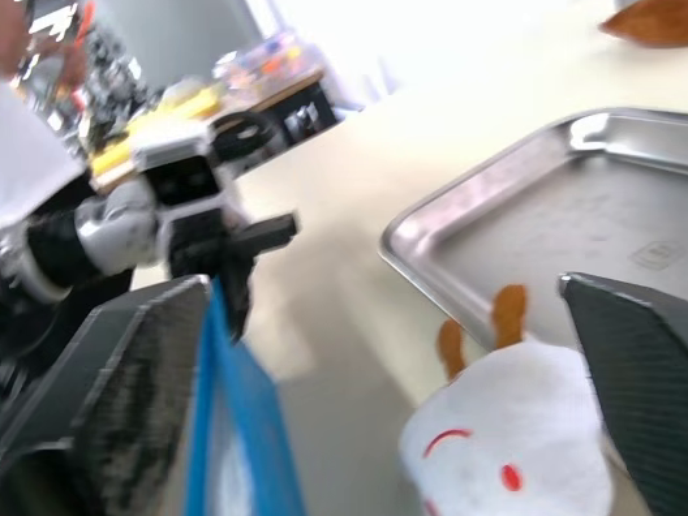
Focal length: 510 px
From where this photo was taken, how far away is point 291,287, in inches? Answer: 17.0 inches
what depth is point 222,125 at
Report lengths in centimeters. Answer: 32.7 centimeters
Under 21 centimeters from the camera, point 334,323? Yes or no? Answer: no
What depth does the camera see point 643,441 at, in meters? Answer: 0.076 meters
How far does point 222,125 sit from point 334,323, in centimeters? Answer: 15.5 centimeters
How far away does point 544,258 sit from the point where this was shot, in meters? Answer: 0.332 meters
